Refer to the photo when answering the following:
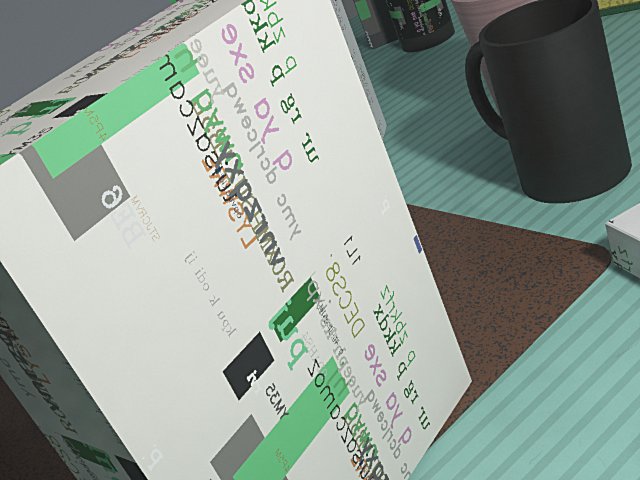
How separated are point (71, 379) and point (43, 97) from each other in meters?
0.09

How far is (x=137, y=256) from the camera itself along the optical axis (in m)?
0.24

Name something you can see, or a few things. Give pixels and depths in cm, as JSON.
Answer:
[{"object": "mug", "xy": [553, 98], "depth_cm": 45.7}]

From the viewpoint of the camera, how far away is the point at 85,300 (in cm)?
22.9

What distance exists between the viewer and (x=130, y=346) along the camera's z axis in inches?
9.49

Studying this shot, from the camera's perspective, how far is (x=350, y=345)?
0.32 metres

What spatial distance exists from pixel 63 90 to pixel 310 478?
16.4 cm

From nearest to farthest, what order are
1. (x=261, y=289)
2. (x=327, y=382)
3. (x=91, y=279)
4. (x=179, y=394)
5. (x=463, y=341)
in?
(x=91, y=279), (x=179, y=394), (x=261, y=289), (x=327, y=382), (x=463, y=341)

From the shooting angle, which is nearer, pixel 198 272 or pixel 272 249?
pixel 198 272

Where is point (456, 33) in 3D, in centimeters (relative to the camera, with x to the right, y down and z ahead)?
(13.9, -21.0, 83.0)

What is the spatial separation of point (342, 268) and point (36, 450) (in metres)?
0.27

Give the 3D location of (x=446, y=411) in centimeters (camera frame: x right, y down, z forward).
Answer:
(5.8, 7.9, 37.3)

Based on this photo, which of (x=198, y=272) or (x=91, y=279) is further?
(x=198, y=272)

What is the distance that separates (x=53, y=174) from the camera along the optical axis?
220mm

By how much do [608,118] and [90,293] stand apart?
34.4 centimetres

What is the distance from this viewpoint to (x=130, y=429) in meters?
0.24

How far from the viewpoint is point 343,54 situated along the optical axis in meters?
0.31

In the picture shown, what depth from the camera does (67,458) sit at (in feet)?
0.94
